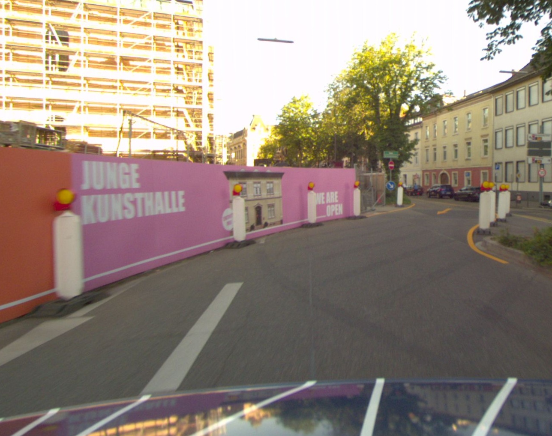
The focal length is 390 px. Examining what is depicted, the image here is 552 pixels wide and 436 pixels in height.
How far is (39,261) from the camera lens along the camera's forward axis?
19.2 ft

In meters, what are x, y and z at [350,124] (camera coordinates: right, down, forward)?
(7.68, -9.34, 38.09)

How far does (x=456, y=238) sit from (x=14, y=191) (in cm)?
930

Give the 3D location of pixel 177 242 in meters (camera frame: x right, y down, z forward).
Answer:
(-1.75, 0.44, 8.55)

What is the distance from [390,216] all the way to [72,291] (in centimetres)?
1364

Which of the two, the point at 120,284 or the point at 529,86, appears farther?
the point at 529,86

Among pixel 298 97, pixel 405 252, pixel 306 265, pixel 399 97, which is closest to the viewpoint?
pixel 306 265

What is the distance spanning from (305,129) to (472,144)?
1982 cm

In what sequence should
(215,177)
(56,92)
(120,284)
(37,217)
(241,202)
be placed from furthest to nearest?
(56,92)
(241,202)
(215,177)
(120,284)
(37,217)

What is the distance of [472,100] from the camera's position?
39.6 m

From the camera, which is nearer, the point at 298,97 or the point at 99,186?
the point at 99,186

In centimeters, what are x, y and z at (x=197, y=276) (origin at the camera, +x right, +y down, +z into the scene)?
(-127, 103, 791)

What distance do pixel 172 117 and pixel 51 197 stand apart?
34.3 meters

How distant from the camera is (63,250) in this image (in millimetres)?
5879

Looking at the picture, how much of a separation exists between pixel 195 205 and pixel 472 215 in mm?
14327

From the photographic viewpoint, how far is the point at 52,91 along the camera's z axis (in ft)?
124

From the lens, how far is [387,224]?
13.7m

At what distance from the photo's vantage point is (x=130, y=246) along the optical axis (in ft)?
24.3

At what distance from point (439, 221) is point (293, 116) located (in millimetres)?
33089

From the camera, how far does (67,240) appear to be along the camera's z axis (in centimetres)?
587

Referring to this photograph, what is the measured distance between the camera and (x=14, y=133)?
1611cm

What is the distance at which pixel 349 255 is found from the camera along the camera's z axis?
28.1 ft
